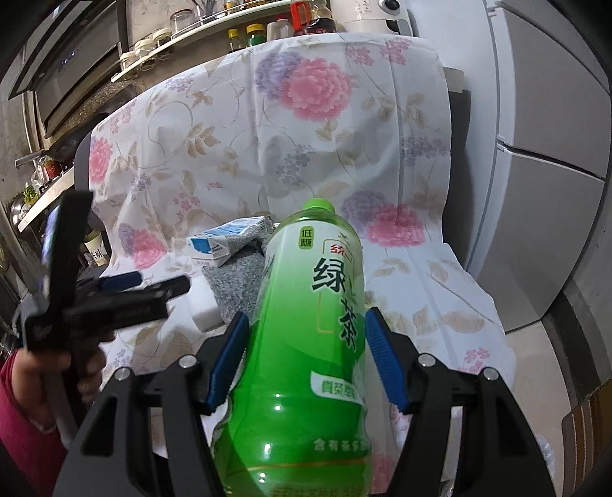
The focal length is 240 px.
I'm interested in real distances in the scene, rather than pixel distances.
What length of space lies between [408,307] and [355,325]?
6.66 inches

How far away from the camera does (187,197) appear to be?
372 mm

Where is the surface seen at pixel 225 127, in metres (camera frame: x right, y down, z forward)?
(-0.125, -0.205, 0.314)

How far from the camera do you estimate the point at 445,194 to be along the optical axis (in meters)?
0.325

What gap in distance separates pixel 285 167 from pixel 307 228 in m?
0.244

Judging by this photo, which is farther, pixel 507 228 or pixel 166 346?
pixel 507 228

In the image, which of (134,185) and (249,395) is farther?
(134,185)

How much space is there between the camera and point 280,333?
0.090 meters

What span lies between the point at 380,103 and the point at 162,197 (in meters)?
0.398

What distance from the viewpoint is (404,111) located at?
0.890 ft

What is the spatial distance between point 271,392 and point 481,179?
50.8cm

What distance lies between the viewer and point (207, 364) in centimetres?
7.2

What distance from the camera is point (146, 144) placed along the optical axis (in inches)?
12.57

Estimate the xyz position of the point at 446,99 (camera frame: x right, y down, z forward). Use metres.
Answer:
(0.209, -0.234, 0.243)

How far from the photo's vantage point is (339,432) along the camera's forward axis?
60 mm

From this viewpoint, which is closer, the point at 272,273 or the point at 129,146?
the point at 272,273

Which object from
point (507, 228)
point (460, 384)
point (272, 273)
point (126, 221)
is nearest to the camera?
point (460, 384)

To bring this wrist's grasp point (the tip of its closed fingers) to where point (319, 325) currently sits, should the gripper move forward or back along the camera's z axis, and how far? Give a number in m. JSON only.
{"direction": "back", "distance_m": 0.037}

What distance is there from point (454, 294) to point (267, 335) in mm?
240

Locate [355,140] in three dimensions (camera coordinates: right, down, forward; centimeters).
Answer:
(7.2, -17.2, 30.8)

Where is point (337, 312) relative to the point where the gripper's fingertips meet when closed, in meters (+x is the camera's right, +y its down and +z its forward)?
(0.013, -0.013, -0.030)

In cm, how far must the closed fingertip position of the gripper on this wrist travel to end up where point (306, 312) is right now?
3.6

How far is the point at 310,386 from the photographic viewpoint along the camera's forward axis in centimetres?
7.1

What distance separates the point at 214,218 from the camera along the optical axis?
15.76 inches

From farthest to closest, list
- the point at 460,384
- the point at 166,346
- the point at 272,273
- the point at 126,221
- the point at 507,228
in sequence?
the point at 126,221
the point at 507,228
the point at 166,346
the point at 272,273
the point at 460,384

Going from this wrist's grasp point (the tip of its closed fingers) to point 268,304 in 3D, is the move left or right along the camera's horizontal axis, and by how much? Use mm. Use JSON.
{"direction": "left", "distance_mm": 18}

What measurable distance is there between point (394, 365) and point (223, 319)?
0.674 feet
